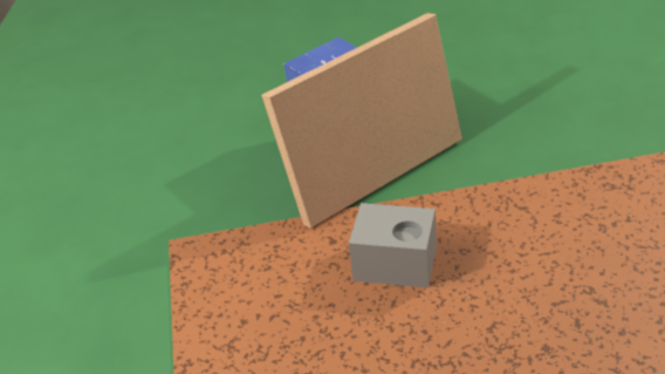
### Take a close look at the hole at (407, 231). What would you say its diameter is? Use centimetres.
2.4

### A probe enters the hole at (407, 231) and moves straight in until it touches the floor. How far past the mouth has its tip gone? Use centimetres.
0.7

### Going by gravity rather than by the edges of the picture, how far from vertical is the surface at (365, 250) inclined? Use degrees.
2

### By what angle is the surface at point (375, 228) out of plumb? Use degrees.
90

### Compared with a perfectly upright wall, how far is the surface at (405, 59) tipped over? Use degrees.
16

